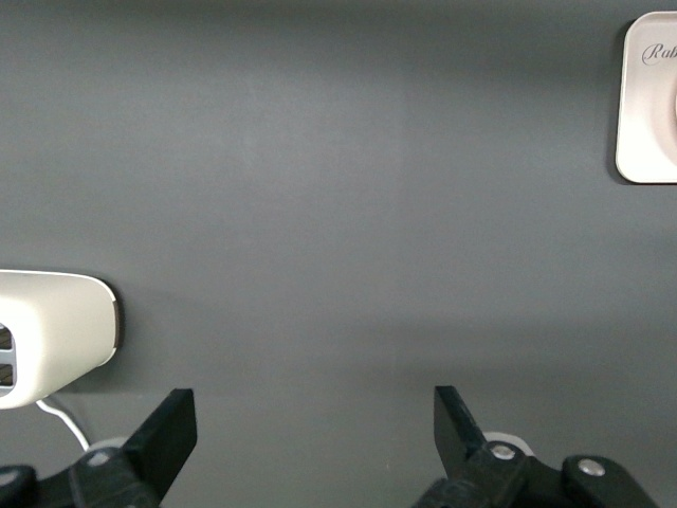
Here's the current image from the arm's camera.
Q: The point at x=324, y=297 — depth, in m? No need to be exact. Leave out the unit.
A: 0.59
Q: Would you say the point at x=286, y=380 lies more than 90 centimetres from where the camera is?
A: Nope
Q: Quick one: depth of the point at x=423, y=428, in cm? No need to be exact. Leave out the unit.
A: 61
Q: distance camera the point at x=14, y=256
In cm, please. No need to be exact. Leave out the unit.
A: 59
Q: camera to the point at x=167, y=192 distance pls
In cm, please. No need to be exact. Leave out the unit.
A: 58
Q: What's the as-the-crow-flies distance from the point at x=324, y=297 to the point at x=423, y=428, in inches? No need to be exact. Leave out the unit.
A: 10
